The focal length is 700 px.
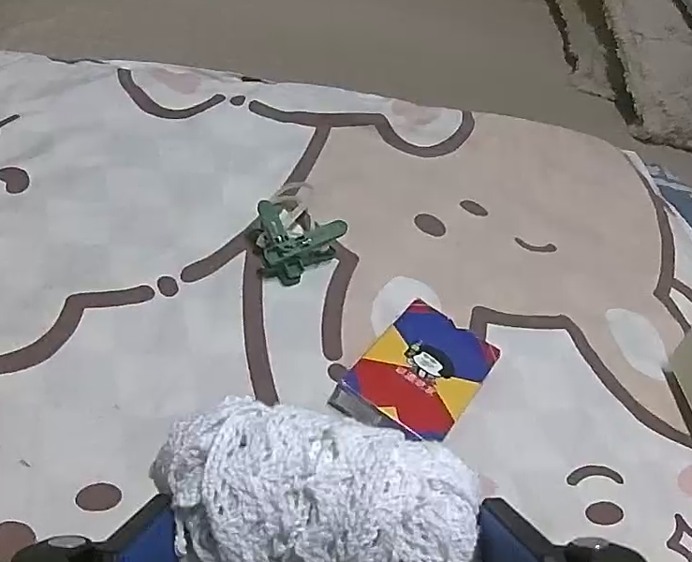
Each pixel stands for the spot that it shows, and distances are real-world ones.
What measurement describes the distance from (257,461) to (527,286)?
364mm

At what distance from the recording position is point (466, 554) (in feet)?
0.41

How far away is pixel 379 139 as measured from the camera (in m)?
0.55

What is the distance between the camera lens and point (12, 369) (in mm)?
312

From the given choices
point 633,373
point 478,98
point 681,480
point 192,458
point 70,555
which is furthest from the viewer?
point 478,98

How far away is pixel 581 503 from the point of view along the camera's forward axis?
343mm

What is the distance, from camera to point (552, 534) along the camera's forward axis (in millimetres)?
324

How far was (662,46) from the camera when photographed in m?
0.78

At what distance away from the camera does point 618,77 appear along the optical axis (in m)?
0.83

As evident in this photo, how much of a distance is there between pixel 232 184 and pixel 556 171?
28.0cm

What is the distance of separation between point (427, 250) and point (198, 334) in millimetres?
174

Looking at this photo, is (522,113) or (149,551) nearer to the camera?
(149,551)

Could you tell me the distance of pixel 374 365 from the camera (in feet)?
1.17

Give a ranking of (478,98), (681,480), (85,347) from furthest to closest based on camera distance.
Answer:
1. (478,98)
2. (681,480)
3. (85,347)

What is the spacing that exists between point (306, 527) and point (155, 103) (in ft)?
1.46

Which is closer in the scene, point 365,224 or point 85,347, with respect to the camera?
point 85,347

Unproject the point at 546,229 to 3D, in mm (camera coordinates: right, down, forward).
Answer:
(155, -41, 526)

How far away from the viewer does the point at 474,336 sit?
1.297ft

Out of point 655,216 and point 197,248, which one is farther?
point 655,216

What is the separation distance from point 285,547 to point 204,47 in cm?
60.1

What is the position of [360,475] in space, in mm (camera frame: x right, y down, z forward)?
(3, 37, 131)

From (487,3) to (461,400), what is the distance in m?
0.75

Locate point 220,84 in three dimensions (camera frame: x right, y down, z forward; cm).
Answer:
(-10.1, -16.1, 54.8)
